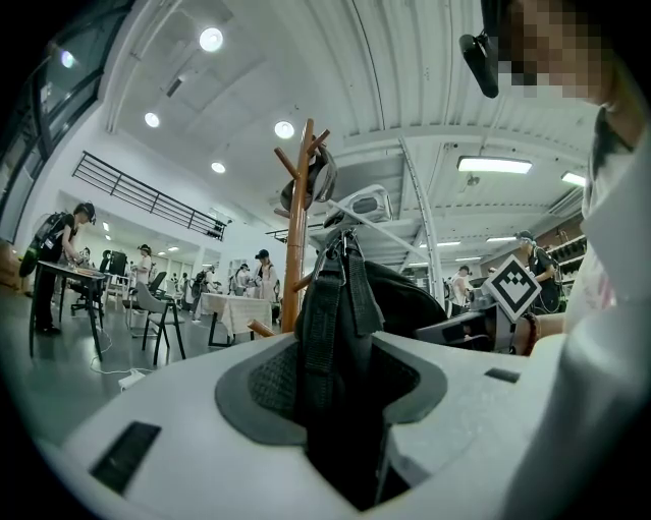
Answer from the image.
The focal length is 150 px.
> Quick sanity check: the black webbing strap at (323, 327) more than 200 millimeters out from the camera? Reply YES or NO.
NO
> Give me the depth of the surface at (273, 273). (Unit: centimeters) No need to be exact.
244 centimeters
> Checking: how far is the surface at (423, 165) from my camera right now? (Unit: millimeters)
1787 millimeters
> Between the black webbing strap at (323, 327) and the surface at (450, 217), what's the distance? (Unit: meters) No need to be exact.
4.08 meters
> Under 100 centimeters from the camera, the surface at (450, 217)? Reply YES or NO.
NO
